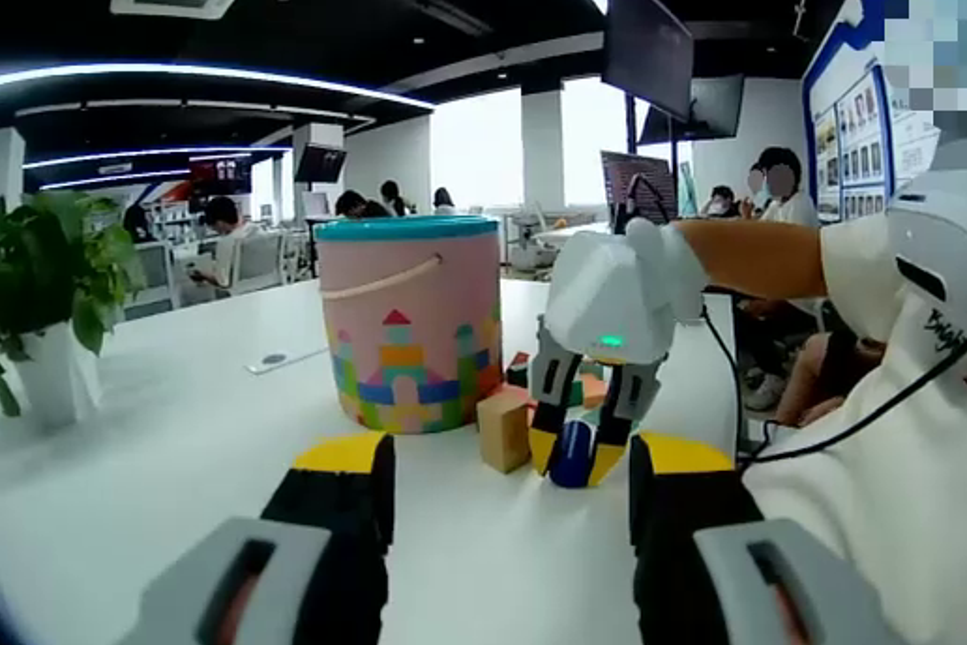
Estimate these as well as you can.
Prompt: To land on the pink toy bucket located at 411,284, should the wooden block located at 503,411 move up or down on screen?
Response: Up.

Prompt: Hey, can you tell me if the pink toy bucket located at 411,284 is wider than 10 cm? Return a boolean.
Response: True

